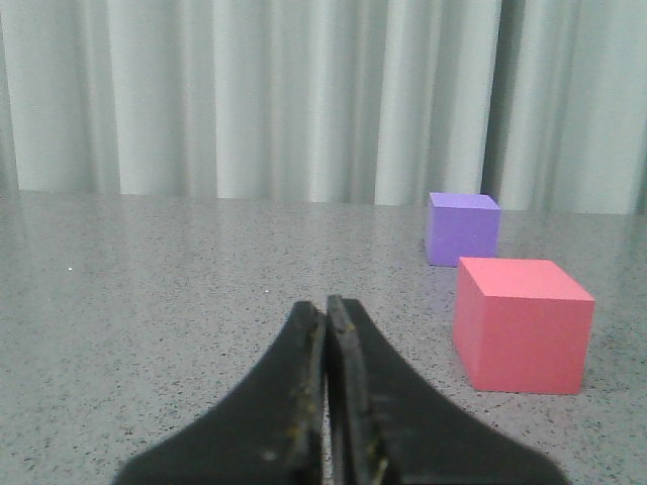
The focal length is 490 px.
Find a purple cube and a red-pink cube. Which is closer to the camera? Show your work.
Purple cube: at (463, 221), depth ≈ 46.7 cm
Red-pink cube: at (524, 313), depth ≈ 27.5 cm
Compare the depths: 27.5 < 46.7
Closer to the camera: red-pink cube
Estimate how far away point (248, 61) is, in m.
0.686
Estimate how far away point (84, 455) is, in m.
0.235
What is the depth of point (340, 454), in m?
0.095
